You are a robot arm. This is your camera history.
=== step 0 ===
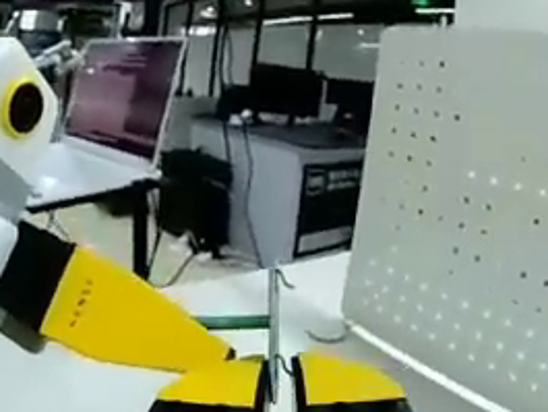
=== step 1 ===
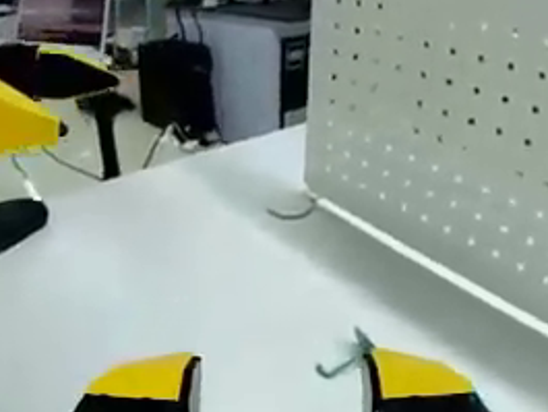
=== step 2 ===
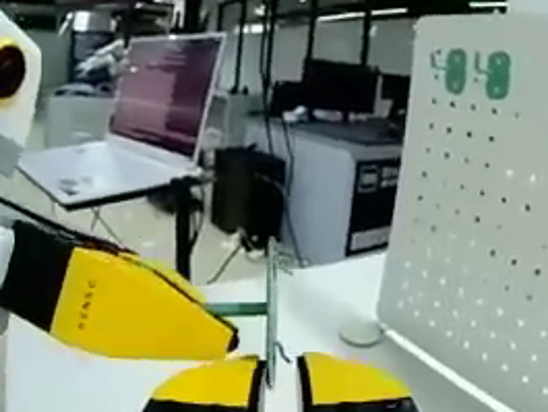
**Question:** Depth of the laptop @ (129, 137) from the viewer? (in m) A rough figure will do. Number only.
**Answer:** 0.88

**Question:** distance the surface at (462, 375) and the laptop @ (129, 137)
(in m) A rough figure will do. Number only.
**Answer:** 0.76

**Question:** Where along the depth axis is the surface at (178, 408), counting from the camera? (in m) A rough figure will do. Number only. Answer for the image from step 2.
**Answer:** 0.08

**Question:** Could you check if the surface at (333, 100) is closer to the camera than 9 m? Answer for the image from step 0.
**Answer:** Yes.

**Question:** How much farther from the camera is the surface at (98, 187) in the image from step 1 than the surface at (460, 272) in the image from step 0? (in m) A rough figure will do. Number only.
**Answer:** 0.12

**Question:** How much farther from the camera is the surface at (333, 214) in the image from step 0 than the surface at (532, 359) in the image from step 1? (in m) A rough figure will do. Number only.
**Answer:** 2.30

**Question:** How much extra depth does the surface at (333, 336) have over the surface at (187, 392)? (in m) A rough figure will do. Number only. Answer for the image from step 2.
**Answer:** 0.42

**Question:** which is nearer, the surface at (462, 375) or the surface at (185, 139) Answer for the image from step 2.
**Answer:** surface at (462, 375)

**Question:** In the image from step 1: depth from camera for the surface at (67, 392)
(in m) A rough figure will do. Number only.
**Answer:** 0.27

